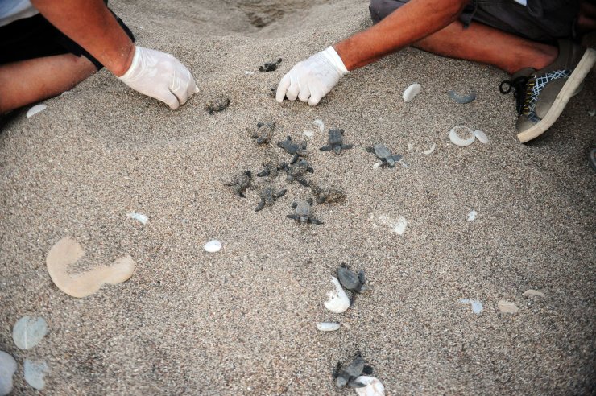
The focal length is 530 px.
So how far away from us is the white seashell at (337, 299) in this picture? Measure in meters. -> 0.803 m
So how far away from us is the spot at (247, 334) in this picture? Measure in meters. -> 0.776 m
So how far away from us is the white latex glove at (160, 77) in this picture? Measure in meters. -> 1.038 m
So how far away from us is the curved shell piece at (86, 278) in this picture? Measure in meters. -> 0.818 m
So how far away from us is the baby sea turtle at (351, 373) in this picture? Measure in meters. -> 0.739 m
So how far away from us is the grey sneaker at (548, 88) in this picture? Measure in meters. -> 1.052 m
